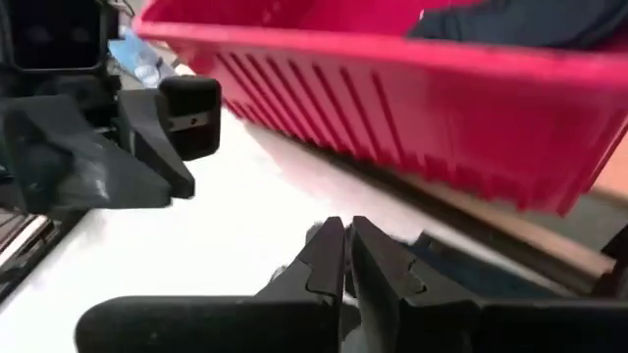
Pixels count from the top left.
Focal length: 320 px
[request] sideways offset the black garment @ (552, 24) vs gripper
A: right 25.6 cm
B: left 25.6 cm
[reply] A
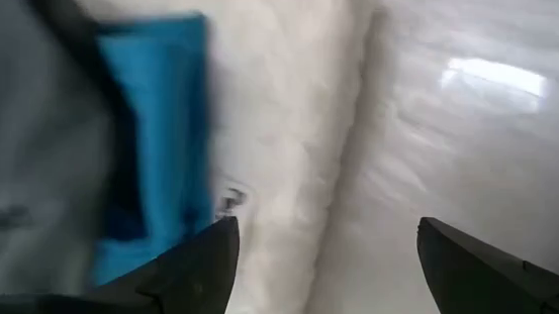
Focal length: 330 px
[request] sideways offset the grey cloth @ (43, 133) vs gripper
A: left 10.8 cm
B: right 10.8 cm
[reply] A
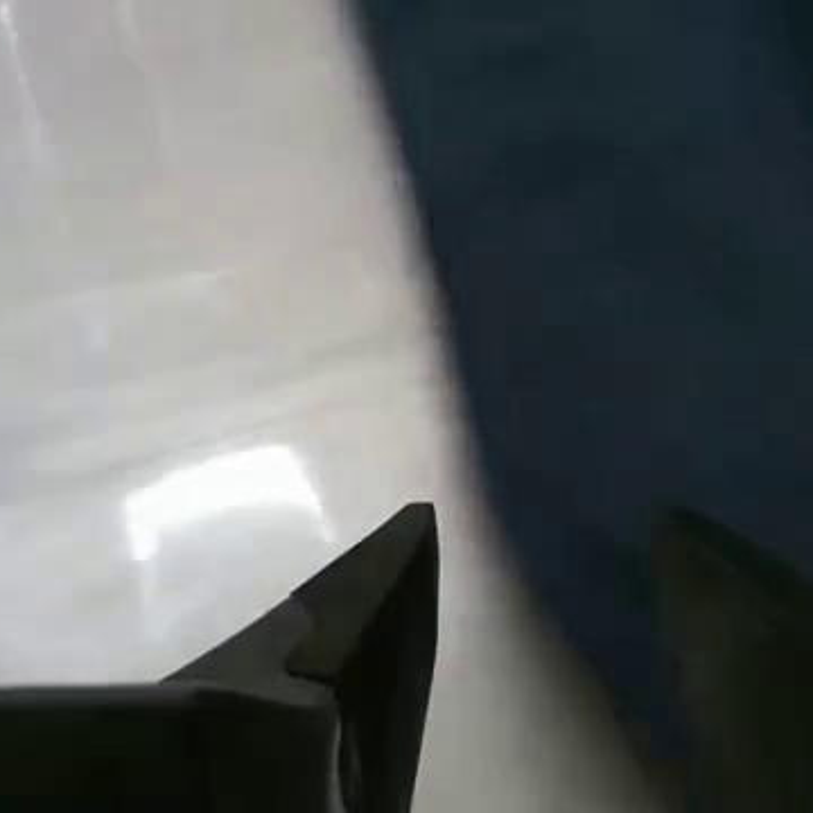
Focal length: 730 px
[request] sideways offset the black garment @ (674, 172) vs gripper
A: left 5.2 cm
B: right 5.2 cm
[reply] B
